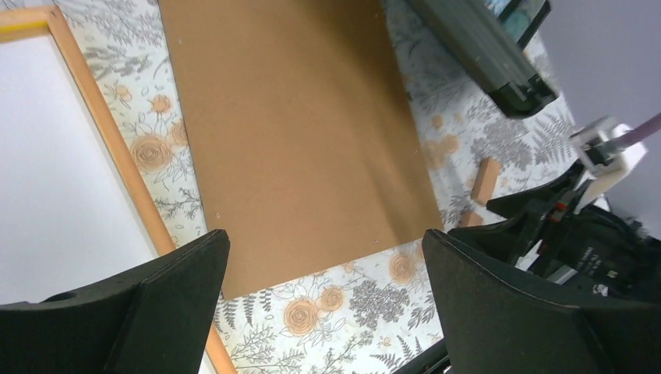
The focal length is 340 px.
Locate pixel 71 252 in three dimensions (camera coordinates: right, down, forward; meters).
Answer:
(-0.238, 0.056, 0.302)

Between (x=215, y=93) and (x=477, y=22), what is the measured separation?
284 mm

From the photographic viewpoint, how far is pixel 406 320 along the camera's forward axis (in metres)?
0.43

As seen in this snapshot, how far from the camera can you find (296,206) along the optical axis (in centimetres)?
39.5

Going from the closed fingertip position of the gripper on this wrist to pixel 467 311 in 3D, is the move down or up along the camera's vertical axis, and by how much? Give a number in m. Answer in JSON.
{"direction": "down", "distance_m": 0.018}

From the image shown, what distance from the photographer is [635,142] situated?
264mm

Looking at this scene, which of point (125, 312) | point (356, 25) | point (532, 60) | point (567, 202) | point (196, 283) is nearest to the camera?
point (125, 312)

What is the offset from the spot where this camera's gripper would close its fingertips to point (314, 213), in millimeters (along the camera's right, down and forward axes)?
(-19, 9, 253)

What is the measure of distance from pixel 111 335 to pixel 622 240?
0.36 metres

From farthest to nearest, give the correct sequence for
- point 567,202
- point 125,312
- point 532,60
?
point 532,60
point 567,202
point 125,312

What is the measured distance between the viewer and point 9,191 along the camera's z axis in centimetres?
29.3

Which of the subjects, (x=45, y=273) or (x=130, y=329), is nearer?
(x=130, y=329)

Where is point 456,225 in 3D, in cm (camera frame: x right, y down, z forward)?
(18.1, 5.1, 48.7)

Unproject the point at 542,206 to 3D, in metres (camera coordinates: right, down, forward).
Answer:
(0.178, 0.014, 0.281)

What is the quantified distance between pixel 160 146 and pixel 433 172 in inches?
13.96

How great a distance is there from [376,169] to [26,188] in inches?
14.47

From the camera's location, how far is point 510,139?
568 millimetres

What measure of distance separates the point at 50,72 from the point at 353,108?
32.8 cm

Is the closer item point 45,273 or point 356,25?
point 45,273

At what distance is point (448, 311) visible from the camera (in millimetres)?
118

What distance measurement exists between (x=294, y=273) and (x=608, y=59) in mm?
710

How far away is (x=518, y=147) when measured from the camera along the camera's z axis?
0.57m

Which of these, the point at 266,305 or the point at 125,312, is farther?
the point at 266,305

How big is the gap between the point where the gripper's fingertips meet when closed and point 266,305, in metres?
0.25

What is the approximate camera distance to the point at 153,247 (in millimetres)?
329

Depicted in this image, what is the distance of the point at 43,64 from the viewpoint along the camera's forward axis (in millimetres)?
318

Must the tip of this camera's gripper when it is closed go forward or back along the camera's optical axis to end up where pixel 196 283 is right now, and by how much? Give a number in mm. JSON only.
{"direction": "back", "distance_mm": 37}
